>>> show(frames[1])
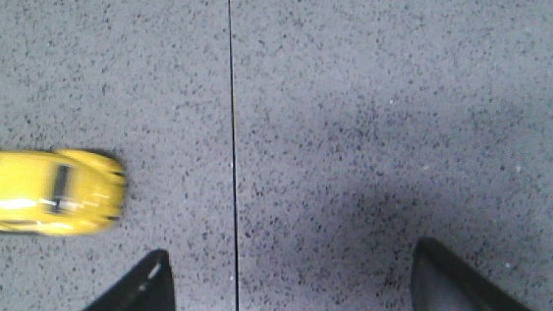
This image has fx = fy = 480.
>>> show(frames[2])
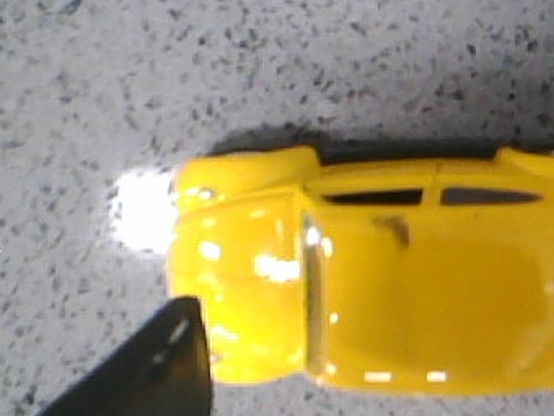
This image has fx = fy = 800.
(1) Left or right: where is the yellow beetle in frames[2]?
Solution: right
